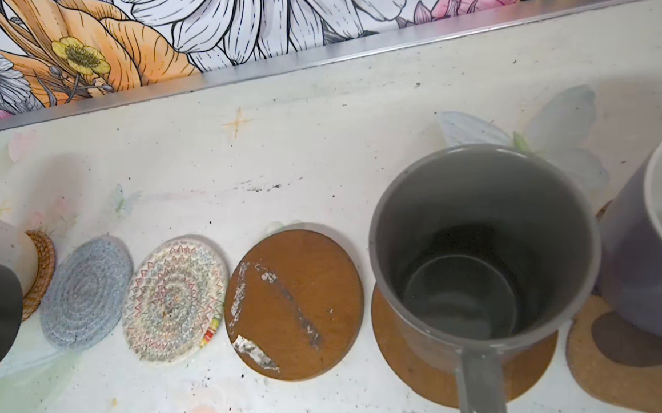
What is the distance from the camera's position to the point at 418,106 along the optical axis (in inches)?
13.67

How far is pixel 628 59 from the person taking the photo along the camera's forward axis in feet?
1.05

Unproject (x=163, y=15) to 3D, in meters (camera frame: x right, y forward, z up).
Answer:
(-0.180, 0.400, 0.188)

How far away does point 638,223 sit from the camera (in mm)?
189

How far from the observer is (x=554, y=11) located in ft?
1.21

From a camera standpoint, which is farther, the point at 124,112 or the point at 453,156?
the point at 124,112

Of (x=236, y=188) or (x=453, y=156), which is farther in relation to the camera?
(x=236, y=188)

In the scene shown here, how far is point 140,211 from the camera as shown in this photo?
0.37 meters

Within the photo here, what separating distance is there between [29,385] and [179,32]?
37.0cm

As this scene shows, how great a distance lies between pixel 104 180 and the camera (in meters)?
0.41

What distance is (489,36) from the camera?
36.1 centimetres

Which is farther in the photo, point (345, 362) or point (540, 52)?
point (540, 52)

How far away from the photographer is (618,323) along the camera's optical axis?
0.24 meters

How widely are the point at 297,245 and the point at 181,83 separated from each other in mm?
274

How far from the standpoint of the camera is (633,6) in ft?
1.12

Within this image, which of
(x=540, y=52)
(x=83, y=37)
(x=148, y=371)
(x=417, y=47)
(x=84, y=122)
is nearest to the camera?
(x=148, y=371)

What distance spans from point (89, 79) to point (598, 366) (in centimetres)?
58.6

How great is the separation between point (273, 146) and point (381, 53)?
130mm

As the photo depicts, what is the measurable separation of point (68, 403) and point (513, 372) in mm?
352

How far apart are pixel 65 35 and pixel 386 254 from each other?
1.502 feet

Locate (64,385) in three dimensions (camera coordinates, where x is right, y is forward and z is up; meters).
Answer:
(-0.242, 0.308, -0.152)

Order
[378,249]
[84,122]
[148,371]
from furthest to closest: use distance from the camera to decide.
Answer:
[84,122]
[148,371]
[378,249]

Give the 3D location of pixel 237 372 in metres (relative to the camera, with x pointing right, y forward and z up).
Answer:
(-0.073, 0.281, -0.121)
